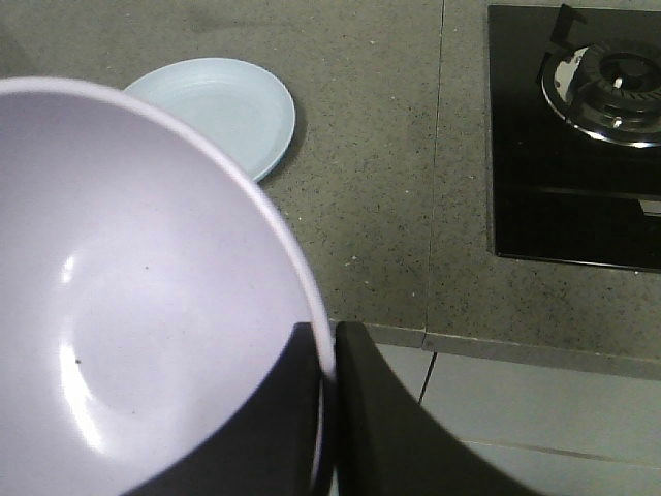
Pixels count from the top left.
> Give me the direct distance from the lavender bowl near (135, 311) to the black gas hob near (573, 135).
20.9 inches
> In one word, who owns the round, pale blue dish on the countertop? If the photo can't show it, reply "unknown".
Unknown
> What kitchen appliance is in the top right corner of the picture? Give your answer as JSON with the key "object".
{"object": "gas hob"}
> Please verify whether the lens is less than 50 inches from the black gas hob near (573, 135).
Yes
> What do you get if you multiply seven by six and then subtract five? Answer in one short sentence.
The result is 37.
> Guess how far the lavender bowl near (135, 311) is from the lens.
6.3 inches
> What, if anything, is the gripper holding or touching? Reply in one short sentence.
The gripper is holding the rim of a pale lavender bowl.
